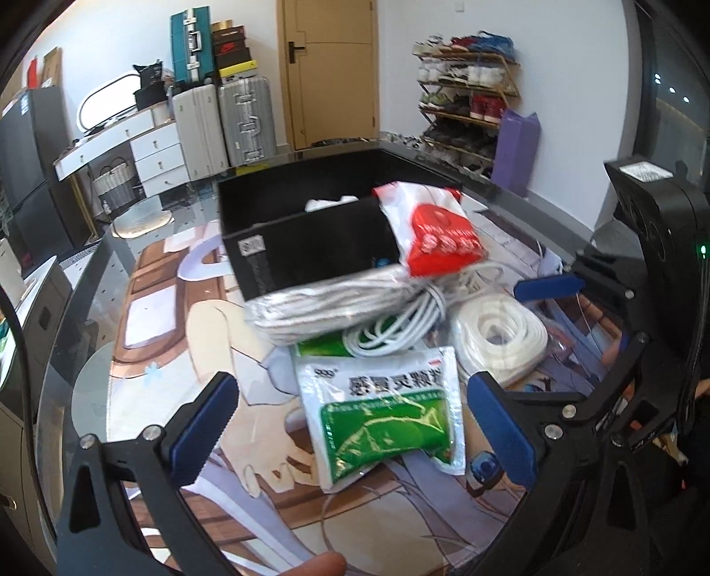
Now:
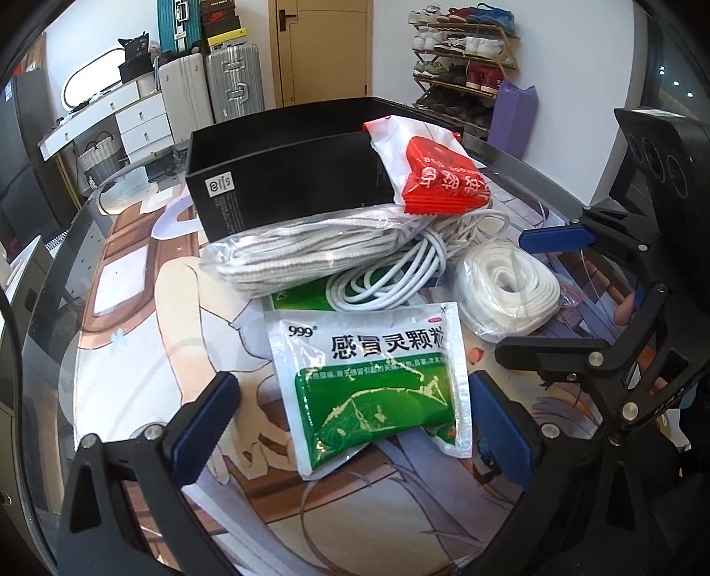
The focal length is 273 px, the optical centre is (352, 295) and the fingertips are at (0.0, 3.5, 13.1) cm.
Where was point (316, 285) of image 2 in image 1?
[335, 333]
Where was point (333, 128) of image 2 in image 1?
[346, 183]
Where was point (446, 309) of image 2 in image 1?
[444, 353]
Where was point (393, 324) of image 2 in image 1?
[400, 367]
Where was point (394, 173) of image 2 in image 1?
[400, 236]
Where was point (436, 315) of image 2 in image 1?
[435, 358]
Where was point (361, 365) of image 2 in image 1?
[373, 400]
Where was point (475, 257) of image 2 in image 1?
[469, 312]
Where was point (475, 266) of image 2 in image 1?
[466, 325]
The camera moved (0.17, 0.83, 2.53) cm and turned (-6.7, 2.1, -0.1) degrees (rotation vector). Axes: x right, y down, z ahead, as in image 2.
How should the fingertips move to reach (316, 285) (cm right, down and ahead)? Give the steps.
Same point in image 1: (335, 333)
Lens distortion: small
With the camera's turn undone = (335, 333) rotated by (6.7, -2.1, 0.1) degrees = (325, 301)
Shift in y = 301 - 285 = 16 px
Pixels from centre = 301 - 295 = 6 px
Depth = (focal length * move down - pixels from centre * move ahead) / shift = (273 * 0.83 - 6 * 2.53) / 16 = (226.59 - 15.18) / 16 = 211.41 / 16 = 13.2 cm
Right of the camera = (x - centre x) * depth / focal length = (316 - 352) * 13.2 / 273 = -1.7 cm
Down from the camera = (y - centre y) * depth / focal length = (285 - 295) * 13.2 / 273 = -0.5 cm
Offset = (right, down, depth) - fingertips = (-1.7, -0.5, 13.2) - (0.0, 3.5, 13.1) = (-1.7, -4.0, 0.1) cm
If I closed now, would that point be between the fingertips? no
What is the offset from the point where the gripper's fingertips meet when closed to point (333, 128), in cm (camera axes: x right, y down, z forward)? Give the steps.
Same point in image 1: (346, 183)
Lens distortion: too large to triangulate
Depth by eye ≈ 21.9 cm
Right of the camera ≈ -1.9 cm
Down from the camera ≈ -15.5 cm
Offset = (right, down, depth) - fingertips = (-1.9, -15.5, 21.9) - (0.0, 3.5, 13.1) = (-1.9, -19.0, 8.8) cm
If I closed now, would that point be between the fingertips? no
